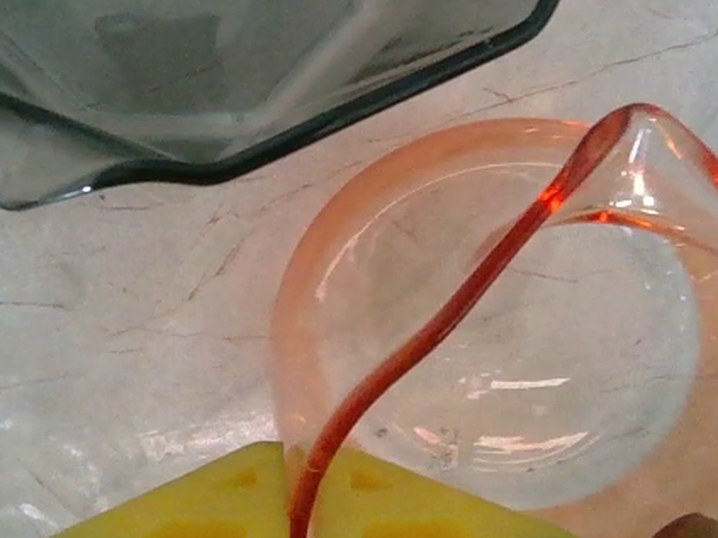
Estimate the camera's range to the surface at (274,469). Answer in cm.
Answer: The depth of the surface at (274,469) is 8.2 cm.
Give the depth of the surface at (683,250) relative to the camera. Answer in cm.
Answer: Along the camera's viewing axis, the surface at (683,250) is 18.8 cm out.
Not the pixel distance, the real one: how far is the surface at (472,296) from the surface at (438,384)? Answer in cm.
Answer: Measured in 3D, the distance from the surface at (472,296) to the surface at (438,384) is 2.4 cm.
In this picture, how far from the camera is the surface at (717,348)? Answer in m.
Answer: The distance from the camera to the surface at (717,348) is 0.200 m.
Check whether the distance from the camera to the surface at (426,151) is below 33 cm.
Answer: yes
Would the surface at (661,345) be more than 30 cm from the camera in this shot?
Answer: no
